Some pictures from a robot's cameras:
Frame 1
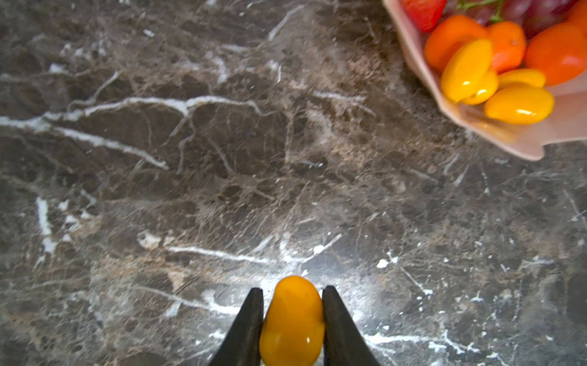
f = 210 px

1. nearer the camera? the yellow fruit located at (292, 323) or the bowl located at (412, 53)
The yellow fruit
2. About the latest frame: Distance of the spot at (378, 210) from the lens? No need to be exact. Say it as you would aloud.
Nineteen centimetres
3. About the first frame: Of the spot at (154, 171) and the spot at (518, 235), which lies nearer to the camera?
The spot at (154, 171)
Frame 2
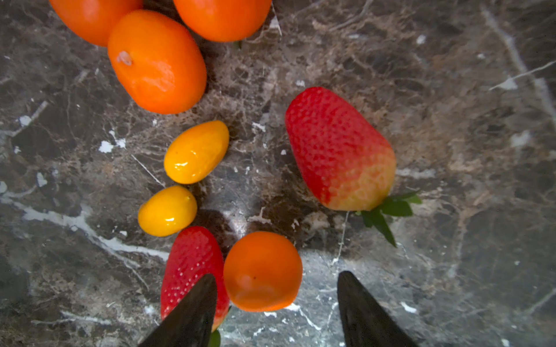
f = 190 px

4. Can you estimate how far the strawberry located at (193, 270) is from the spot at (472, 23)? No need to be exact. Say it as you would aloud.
Eighteen centimetres
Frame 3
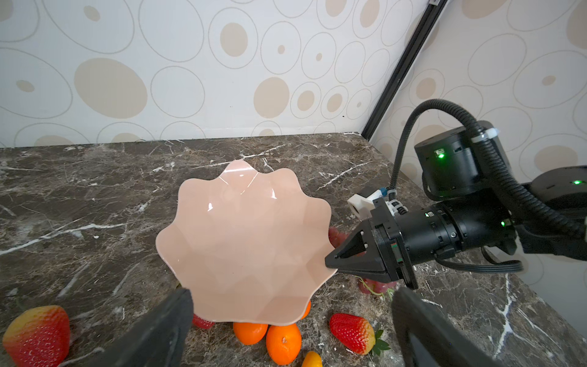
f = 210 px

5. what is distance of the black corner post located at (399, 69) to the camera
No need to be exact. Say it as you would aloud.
Sixty-seven centimetres
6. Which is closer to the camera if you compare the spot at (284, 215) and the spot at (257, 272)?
The spot at (257, 272)
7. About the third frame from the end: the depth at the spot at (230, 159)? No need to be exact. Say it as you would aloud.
Seventeen centimetres
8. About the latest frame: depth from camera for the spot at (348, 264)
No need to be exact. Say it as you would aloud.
Twenty-six centimetres
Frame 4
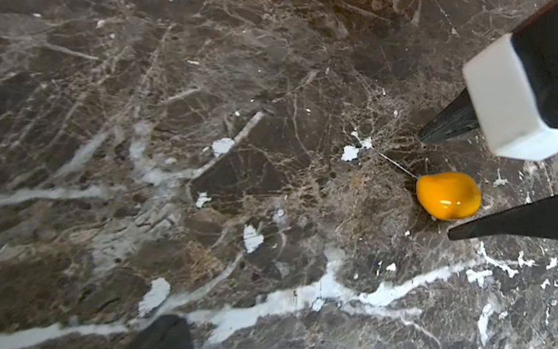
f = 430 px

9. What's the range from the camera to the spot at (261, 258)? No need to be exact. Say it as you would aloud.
Twenty centimetres
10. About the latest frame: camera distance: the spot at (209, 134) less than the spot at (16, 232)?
Nope
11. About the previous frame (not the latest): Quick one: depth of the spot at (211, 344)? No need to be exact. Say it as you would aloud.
Twenty-five centimetres
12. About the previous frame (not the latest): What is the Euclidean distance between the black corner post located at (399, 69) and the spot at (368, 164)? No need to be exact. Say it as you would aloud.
Thirty-one centimetres
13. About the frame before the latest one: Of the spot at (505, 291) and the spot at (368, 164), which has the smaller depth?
The spot at (505, 291)
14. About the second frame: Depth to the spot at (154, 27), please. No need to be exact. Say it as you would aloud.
Eight centimetres
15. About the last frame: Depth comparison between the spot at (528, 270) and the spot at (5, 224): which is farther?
The spot at (528, 270)
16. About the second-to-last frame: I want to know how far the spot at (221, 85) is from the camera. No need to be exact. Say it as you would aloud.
Forty-eight centimetres
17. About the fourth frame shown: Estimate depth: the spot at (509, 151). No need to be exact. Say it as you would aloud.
Eleven centimetres
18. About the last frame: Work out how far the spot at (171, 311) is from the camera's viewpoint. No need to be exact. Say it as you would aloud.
Nineteen centimetres
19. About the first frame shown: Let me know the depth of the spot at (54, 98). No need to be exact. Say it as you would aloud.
Fifteen centimetres
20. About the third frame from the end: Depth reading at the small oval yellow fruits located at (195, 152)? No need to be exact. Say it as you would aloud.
Ten centimetres
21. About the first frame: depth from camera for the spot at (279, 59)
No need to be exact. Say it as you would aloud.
Seventeen centimetres
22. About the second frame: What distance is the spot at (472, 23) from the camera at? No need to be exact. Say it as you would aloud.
Nine centimetres
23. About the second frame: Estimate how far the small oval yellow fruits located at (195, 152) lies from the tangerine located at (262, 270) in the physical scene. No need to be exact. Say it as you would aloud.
Six centimetres
